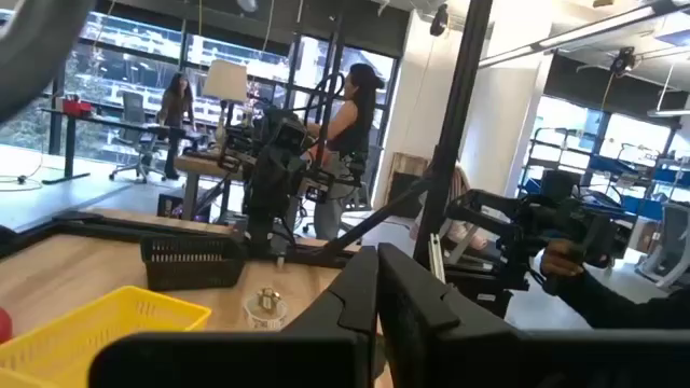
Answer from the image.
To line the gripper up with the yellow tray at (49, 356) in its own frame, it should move 28.0 cm to the left and 18.6 cm down.
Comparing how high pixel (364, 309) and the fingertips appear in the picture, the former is lower.
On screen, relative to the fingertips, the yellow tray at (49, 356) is lower.
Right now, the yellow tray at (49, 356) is 36.7 cm from the gripper tips.
